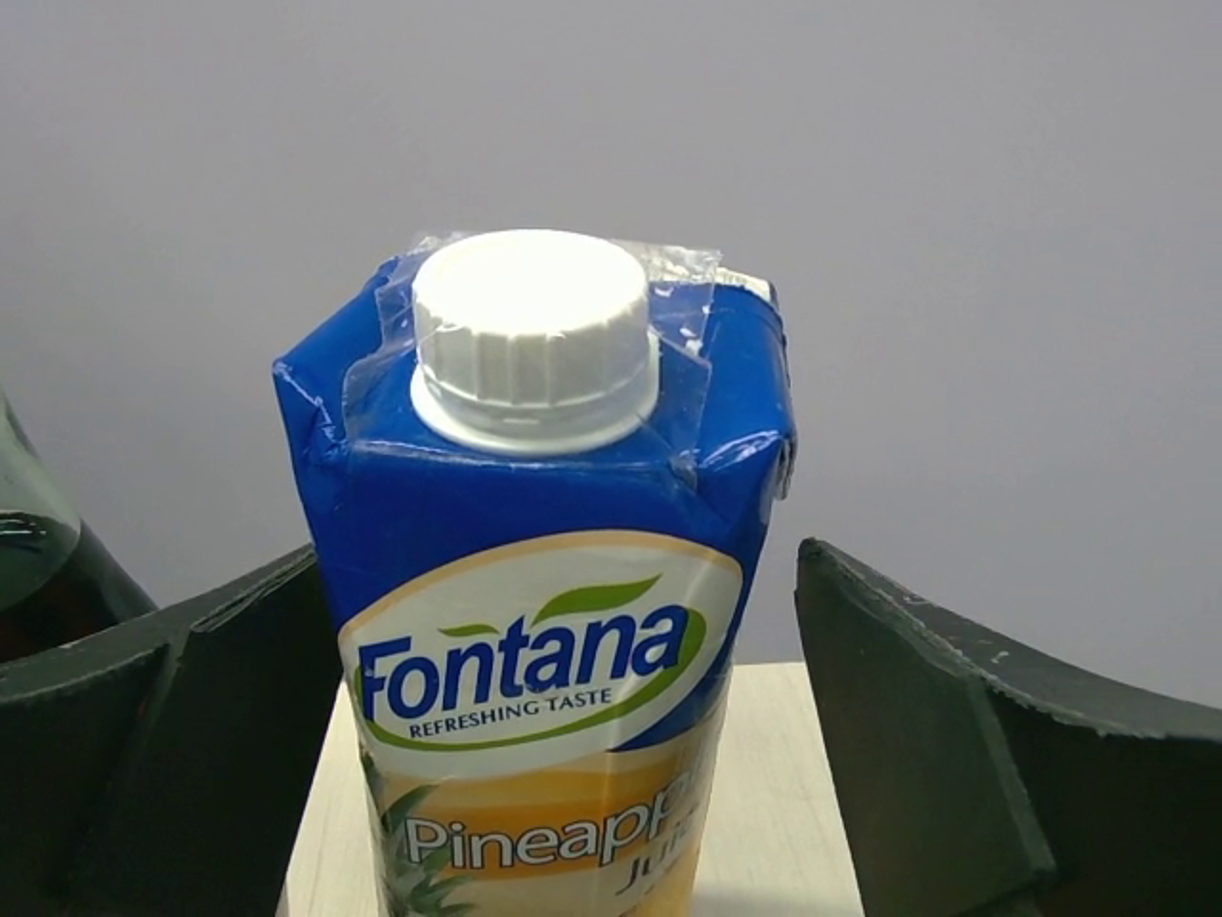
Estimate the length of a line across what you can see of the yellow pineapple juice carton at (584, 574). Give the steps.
Real span ≈ 5.6 cm
Edge pixels: (323, 574), (753, 574)
Span in the image = 753 − 323 = 430 px
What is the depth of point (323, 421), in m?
0.09
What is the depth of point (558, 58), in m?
0.33
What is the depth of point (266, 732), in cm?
10.9
